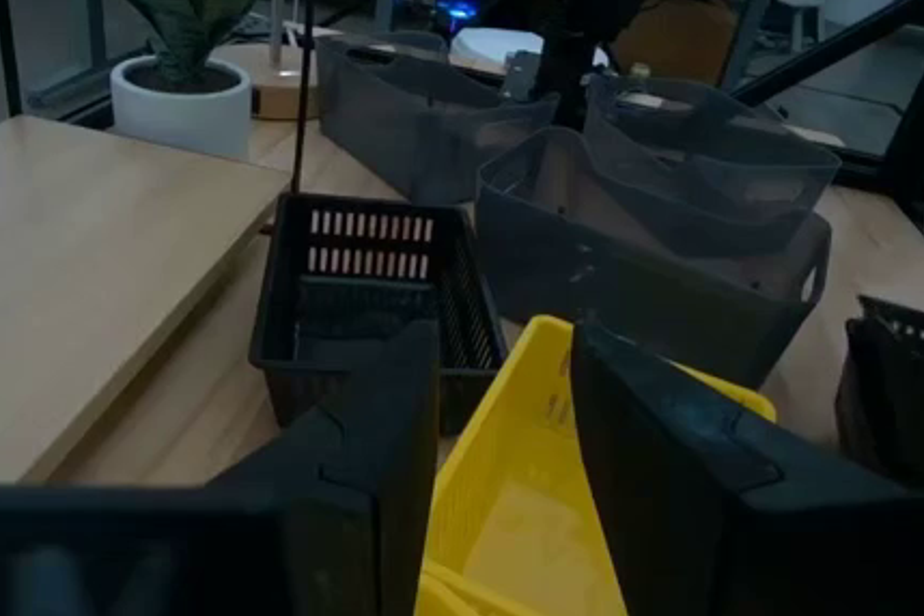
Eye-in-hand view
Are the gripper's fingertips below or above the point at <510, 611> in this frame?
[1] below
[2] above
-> 2
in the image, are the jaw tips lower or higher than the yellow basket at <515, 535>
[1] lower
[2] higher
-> 2
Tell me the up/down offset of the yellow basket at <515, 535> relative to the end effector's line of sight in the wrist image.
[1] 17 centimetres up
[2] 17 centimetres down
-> 2
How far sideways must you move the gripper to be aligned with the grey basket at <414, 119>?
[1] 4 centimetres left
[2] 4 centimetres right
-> 1
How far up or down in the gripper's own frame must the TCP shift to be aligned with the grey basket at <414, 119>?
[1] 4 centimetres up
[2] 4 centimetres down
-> 2
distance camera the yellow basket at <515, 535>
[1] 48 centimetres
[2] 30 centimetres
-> 2
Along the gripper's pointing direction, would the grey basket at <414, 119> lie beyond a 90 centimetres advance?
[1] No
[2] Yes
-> 1
